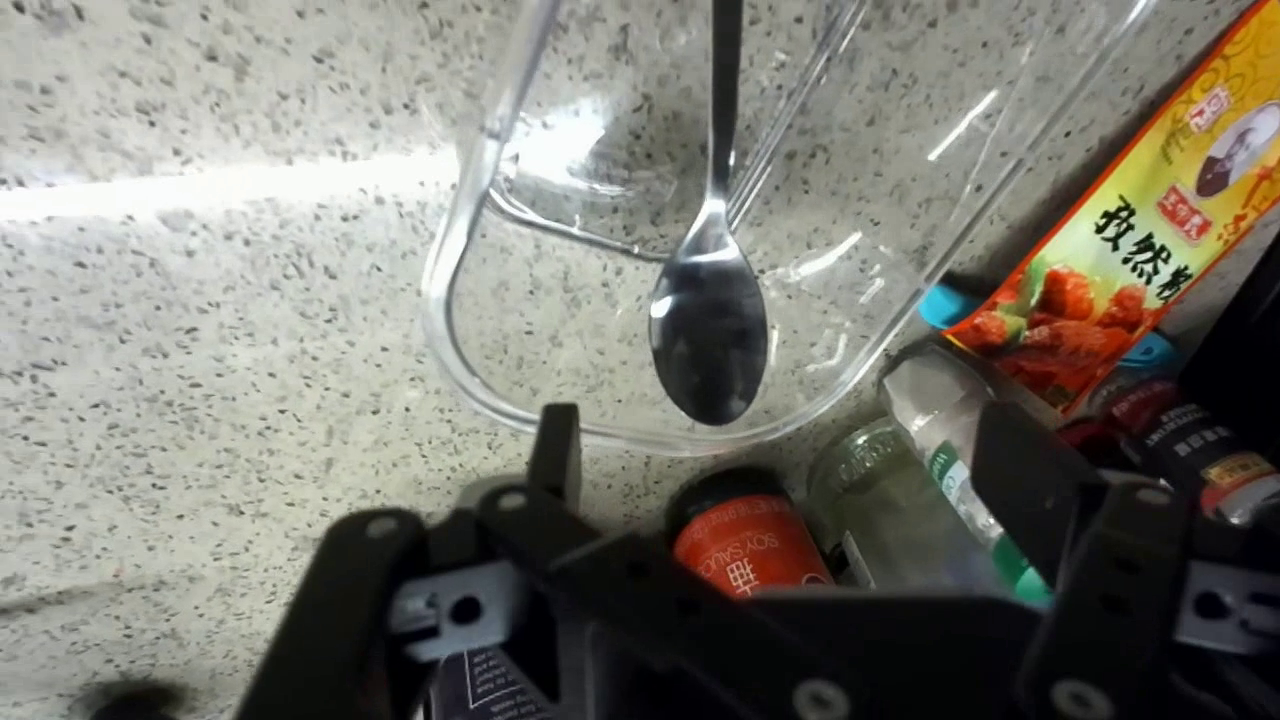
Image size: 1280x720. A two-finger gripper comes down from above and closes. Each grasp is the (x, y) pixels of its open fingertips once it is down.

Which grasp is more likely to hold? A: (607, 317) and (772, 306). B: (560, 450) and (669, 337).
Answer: A

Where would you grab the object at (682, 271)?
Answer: [[604, 316], [778, 294]]

